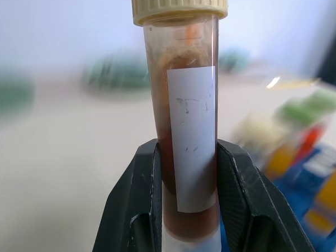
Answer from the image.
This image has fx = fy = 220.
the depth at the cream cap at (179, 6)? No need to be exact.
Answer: I'd say 0.06m.
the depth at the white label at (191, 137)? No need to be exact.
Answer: I'd say 0.08m.
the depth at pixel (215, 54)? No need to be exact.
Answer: I'd say 0.08m.
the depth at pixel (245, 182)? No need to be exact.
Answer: I'd say 0.06m.
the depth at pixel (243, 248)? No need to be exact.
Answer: I'd say 0.06m.
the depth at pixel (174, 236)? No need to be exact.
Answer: I'd say 0.09m.
